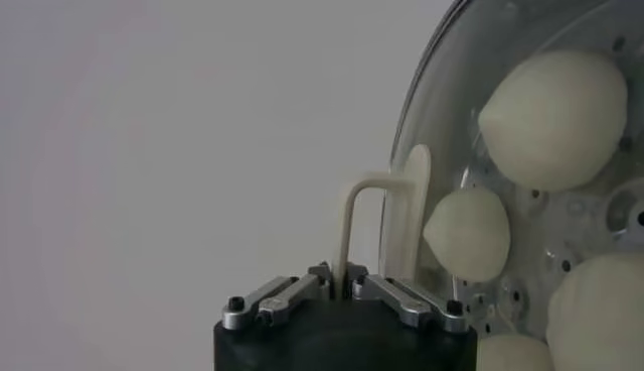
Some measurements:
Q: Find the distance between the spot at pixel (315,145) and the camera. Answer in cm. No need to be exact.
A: I'd estimate 48 cm.
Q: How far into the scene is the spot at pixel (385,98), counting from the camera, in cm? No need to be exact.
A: The camera is 47 cm from the spot at pixel (385,98).
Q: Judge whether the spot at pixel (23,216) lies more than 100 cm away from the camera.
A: No.
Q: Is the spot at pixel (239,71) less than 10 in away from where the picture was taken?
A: No.
